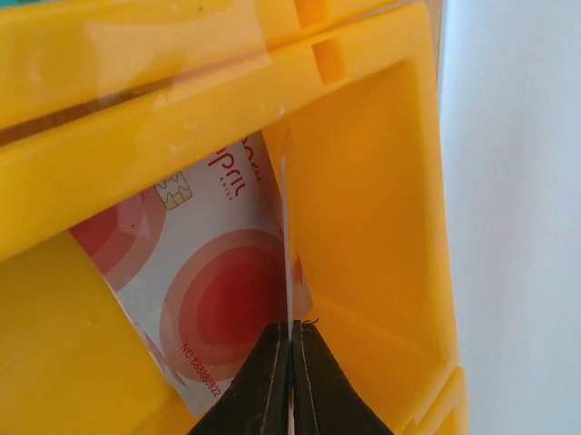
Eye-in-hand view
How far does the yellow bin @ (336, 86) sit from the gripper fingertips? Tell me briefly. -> About 6.6 cm.
